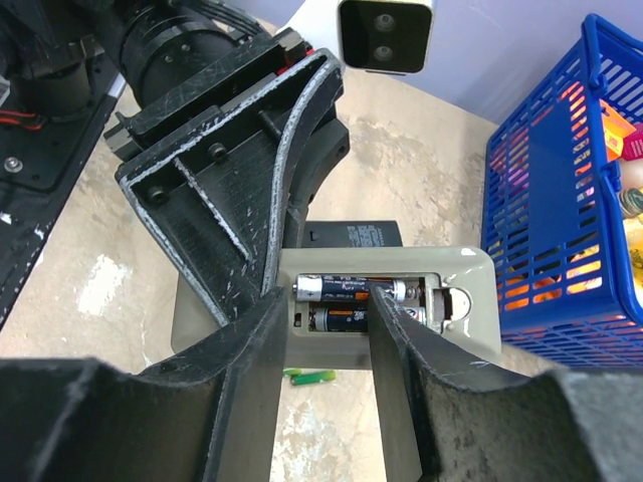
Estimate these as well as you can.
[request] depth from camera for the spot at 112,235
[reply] 37.1 centimeters
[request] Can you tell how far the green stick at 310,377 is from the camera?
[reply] 38.4 centimeters
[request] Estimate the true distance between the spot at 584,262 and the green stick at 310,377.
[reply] 27.3 centimeters
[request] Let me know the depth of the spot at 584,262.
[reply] 35.1 centimeters
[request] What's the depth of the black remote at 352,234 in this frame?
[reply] 45.1 centimeters
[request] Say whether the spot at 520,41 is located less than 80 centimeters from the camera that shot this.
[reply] yes
